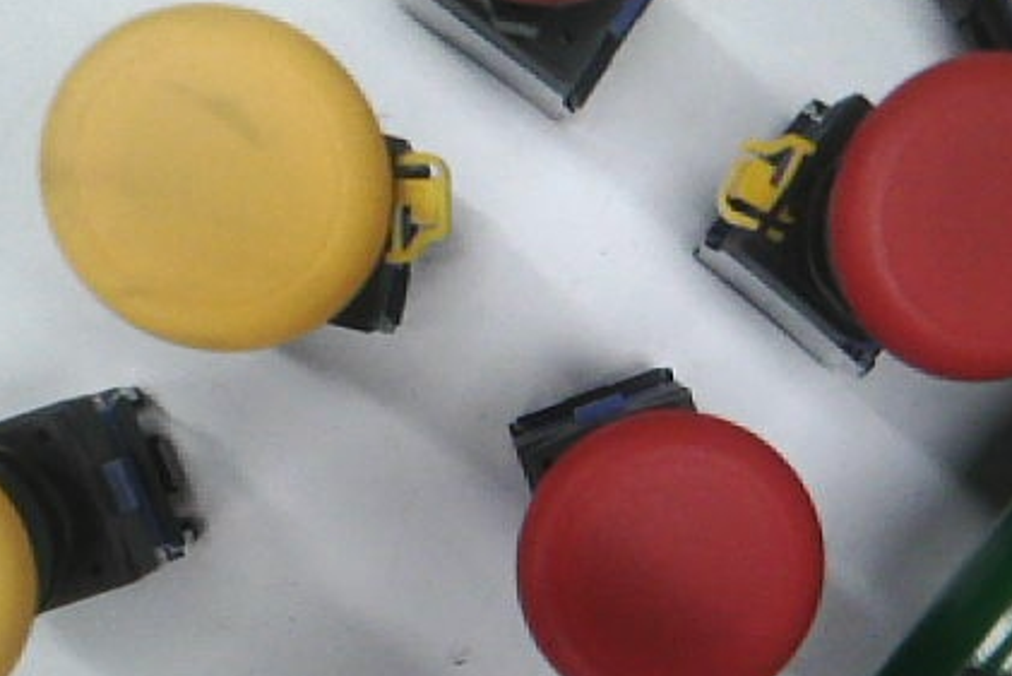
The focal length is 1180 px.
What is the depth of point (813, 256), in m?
0.170
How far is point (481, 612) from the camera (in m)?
0.217
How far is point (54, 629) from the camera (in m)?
0.209
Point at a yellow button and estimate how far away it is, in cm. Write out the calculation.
Position in the image: (212, 174)
Edge pixels: (120, 316), (349, 72)
Apparent size = √((349 − 120)² + (316 − 72)²) = 335 px
True size ≈ 3.8 cm
Depth = focal length × true size / apparent size = 1180 × 3.8 / 335 = 13.4 cm
